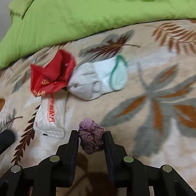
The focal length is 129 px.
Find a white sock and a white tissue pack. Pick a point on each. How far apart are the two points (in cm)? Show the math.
White sock: pixel (98, 80), depth: about 19.6 cm
White tissue pack: pixel (51, 118), depth: about 18.9 cm
Difference across the image: about 9.3 cm
Depth difference = 19.6 - 18.9 = 0.7 cm
Distance = sqrt(difference across the image^2 + depth difference^2) = sqrt(9.3^2 + 0.7^2) = 9.3 cm
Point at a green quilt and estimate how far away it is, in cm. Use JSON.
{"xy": [113, 2], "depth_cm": 31.5}
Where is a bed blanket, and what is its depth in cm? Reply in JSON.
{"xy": [186, 144], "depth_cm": 10.8}
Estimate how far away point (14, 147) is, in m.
0.213
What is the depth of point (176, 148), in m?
0.113
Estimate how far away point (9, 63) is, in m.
0.514
